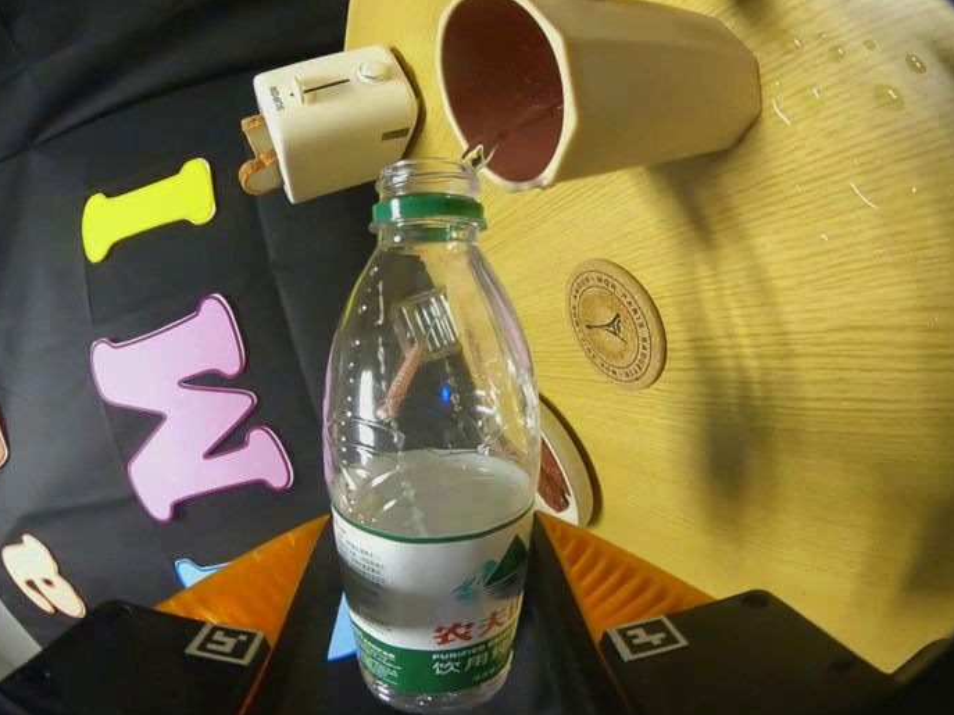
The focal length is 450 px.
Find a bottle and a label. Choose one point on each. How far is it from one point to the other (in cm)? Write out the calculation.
Bottle: at (431, 396), depth ≈ 10.2 cm
Label: at (436, 590), depth ≈ 9.8 cm
Gap across the image ≈ 5.8 cm
Depth gap = 10.2 - 9.8 = 0.4 cm
Total distance = √(gap across the image² + depth gap²) = √(5.8² + 0.4²) = 5.8 cm
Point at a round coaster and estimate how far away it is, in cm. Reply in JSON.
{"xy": [615, 322], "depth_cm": 27.3}
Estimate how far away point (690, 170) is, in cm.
17.4
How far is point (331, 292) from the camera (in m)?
0.680
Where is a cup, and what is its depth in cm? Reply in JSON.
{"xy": [597, 83], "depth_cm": 9.0}
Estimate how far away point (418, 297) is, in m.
0.105
